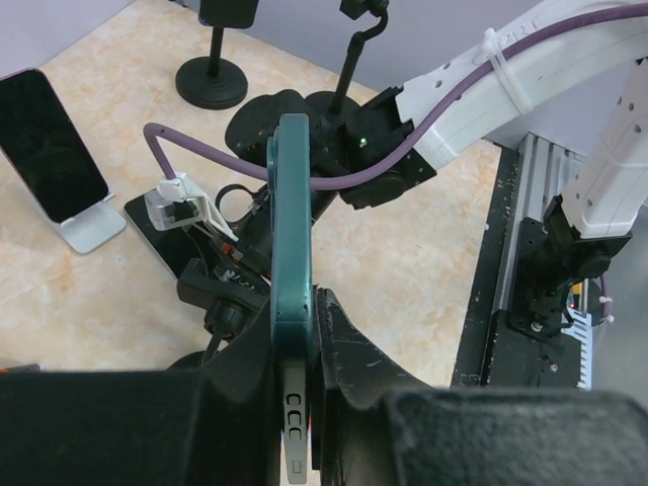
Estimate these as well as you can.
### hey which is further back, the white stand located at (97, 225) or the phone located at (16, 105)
The white stand is the more distant one.

